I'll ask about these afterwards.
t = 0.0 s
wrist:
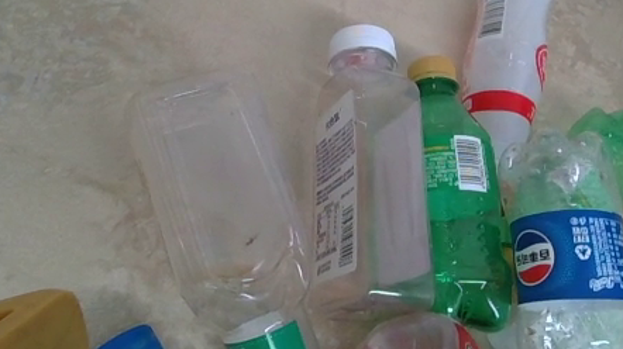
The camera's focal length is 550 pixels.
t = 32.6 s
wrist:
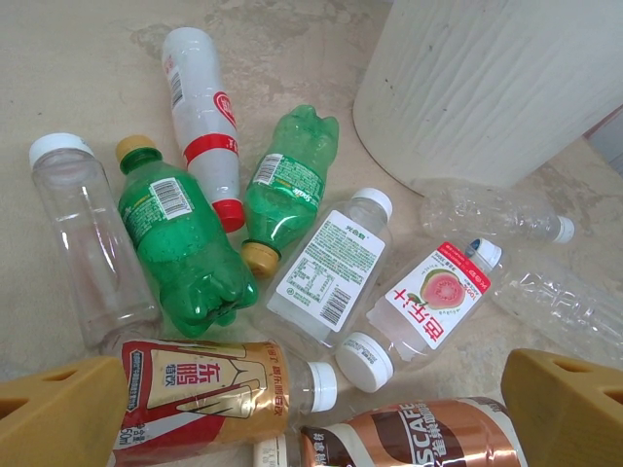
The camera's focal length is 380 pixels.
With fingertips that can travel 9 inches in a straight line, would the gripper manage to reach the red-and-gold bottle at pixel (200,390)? yes
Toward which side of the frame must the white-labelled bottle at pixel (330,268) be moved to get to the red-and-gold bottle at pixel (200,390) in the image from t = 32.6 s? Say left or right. left
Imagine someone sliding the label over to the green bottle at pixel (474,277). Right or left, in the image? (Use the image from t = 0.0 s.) left
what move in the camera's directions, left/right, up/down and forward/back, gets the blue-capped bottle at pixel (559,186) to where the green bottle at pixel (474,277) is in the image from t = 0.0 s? 2.2 inches left / 1.6 inches down / 1.4 inches back
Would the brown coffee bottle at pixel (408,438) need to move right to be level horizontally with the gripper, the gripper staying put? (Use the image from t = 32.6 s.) no
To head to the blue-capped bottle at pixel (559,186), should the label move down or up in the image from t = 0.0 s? up
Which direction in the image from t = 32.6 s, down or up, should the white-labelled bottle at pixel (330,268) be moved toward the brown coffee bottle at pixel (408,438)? down
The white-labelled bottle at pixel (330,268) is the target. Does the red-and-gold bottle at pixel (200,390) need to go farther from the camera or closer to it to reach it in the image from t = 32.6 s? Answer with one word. farther
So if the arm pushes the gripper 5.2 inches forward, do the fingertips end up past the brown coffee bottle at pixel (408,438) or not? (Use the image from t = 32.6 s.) yes
